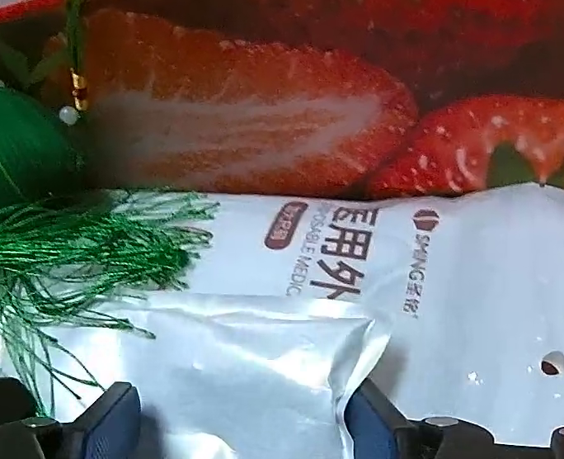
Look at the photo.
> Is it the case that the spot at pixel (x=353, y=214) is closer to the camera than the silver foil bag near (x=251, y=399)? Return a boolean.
false
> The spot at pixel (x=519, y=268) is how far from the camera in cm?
19.4 centimeters
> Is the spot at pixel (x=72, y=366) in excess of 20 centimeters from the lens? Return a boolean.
false
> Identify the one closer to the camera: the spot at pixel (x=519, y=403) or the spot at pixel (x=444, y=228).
the spot at pixel (x=519, y=403)
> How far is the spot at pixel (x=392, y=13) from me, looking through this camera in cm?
18.3 centimeters
